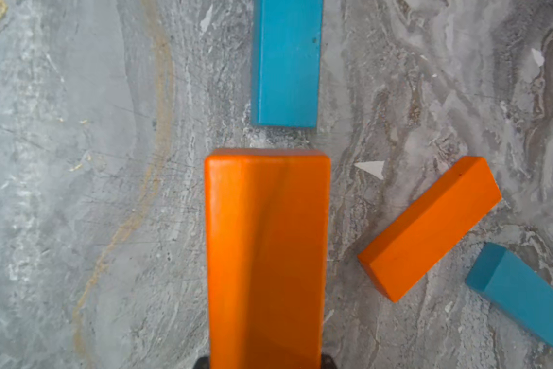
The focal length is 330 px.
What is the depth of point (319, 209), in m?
0.080
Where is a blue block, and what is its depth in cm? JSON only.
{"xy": [506, 282], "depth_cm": 20.3}
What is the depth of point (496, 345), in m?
0.226
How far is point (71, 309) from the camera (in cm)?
14.9
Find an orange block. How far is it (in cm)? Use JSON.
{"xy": [432, 225], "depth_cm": 18.3}
